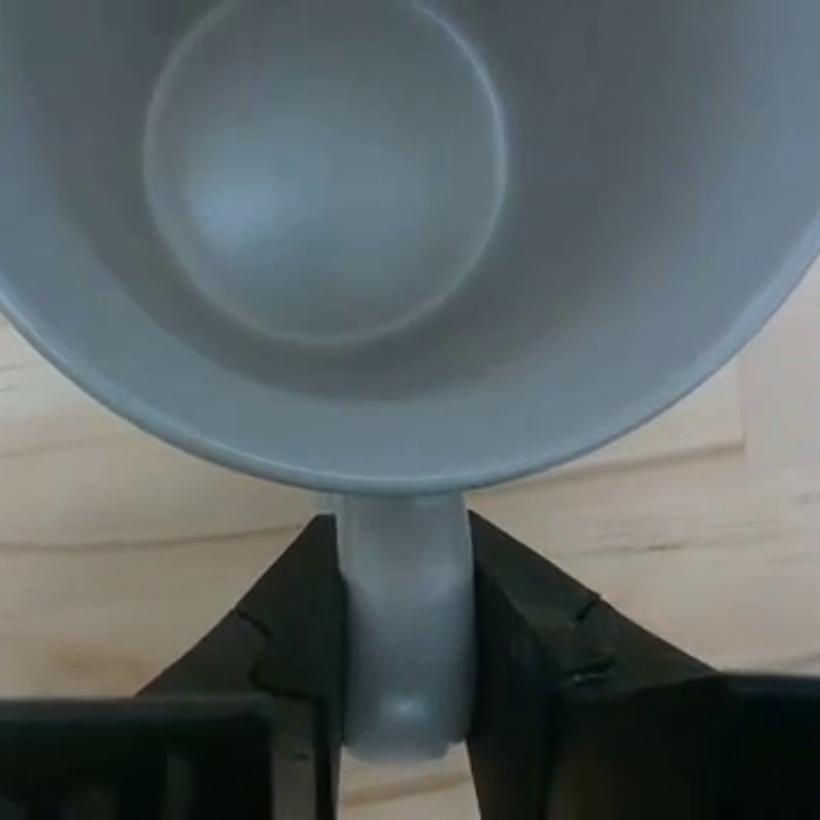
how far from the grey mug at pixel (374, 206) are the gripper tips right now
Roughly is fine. 7 cm.
